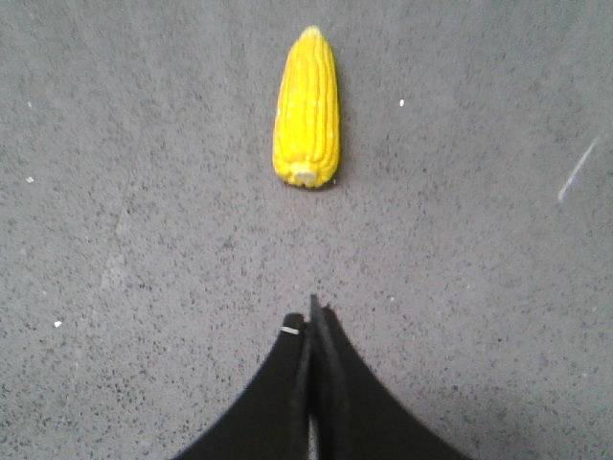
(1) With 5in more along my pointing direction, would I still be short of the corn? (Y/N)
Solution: Y
